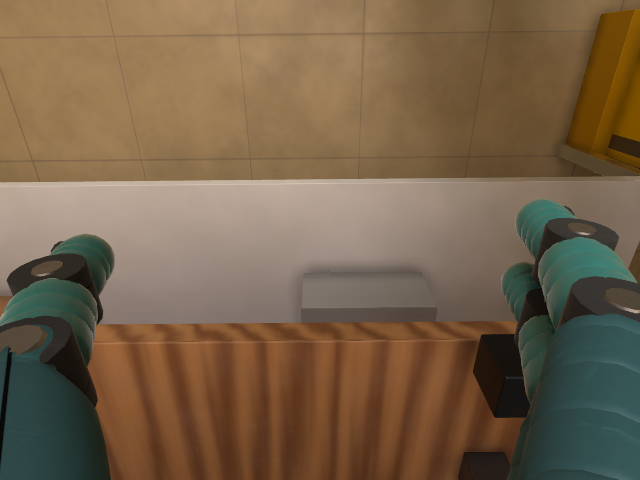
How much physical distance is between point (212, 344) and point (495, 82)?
105.5 cm

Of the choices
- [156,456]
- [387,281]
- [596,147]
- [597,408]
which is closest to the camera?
[597,408]

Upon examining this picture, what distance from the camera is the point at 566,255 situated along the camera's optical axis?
0.089 m

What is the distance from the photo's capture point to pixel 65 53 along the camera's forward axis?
1.025 meters

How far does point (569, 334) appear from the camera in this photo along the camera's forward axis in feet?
0.213

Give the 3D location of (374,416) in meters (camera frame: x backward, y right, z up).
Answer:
(-0.416, 0.060, -0.193)

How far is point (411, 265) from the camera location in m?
0.898

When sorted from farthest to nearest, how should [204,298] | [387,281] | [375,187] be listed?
[204,298]
[387,281]
[375,187]

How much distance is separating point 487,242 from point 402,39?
0.579m

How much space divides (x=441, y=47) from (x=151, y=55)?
78.0 centimetres

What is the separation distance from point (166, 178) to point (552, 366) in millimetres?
1249

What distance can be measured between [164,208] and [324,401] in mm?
600

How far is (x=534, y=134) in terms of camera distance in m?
1.121

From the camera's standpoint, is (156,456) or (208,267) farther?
(208,267)

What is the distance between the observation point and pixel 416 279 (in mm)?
873

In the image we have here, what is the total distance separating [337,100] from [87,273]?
106.0 cm

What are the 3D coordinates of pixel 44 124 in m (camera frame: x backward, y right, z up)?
(-1.108, -0.801, 0.336)

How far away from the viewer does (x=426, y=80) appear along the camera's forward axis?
1055 millimetres

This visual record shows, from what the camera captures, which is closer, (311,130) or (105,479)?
(105,479)

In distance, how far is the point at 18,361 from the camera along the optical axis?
0.070m

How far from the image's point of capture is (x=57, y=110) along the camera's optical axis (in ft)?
3.578

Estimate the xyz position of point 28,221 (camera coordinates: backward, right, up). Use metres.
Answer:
(-0.847, -0.648, 0.041)

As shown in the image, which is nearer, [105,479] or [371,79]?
[105,479]
